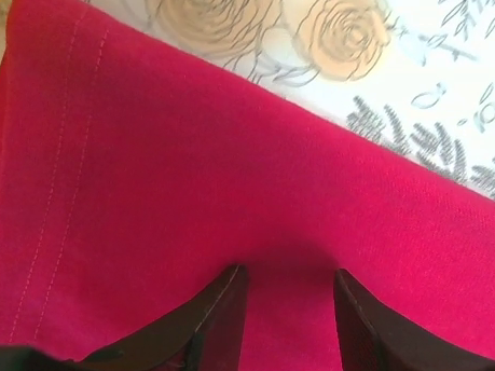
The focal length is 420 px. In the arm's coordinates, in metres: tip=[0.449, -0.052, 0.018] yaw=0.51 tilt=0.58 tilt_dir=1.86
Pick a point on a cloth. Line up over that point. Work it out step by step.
Cloth: at (77, 249)
Where the gripper would land: (286, 277)
Offset right in the image ≈ -0.068 m
Offset up in the image ≈ 0.013 m
Image right, in the arm's axes = (cos(yaw), sin(yaw)) = (cos(0.51), sin(0.51)) = (0.873, 0.488)
Image up, in the arm's axes = (-sin(yaw), cos(yaw)) = (-0.488, 0.873)
Move = offset right * image right + offset up * image up = -0.068 * (0.873, 0.488) + 0.013 * (-0.488, 0.873) = (-0.066, -0.022) m
Target = tip + move = (0.449, -0.052) + (-0.066, -0.022) = (0.383, -0.074) m
Length of the move = sqrt((-0.066)^2 + (-0.022)^2) = 0.070 m
Lined up to begin with (within 0.02 m)? 0.070 >= 0.02, so no
